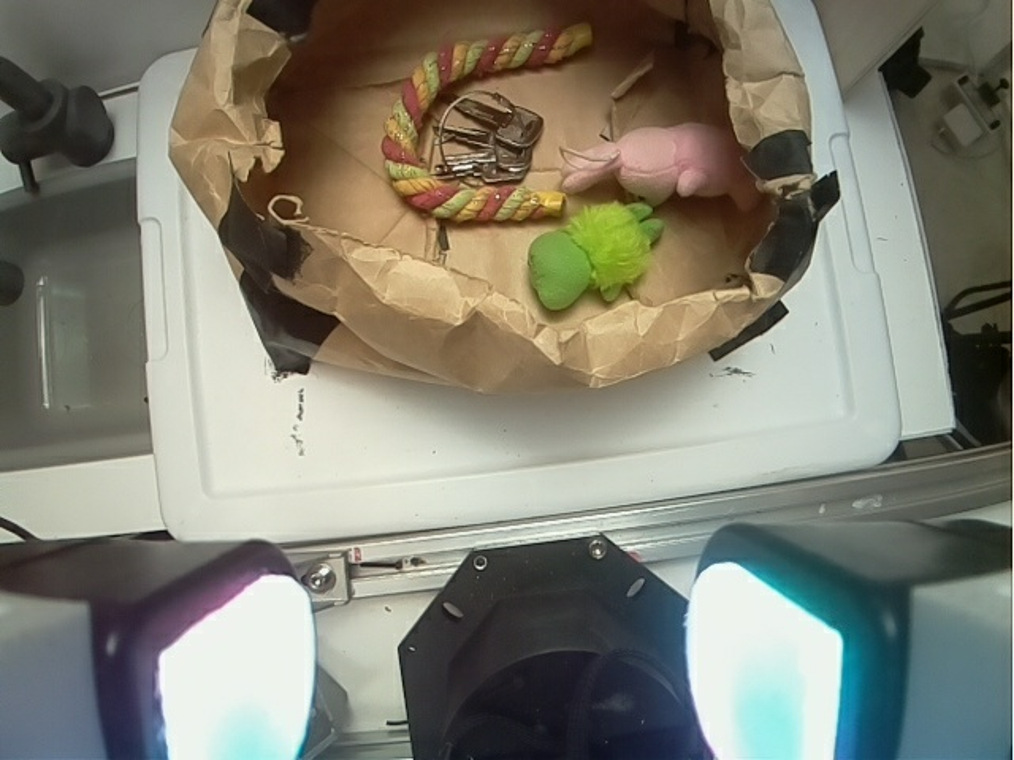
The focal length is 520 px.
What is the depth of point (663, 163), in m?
0.253
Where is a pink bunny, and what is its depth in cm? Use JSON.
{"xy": [674, 159], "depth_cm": 25.1}
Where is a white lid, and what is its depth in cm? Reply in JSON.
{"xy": [523, 445], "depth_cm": 30.1}
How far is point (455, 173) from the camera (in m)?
0.291
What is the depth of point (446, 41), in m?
0.286
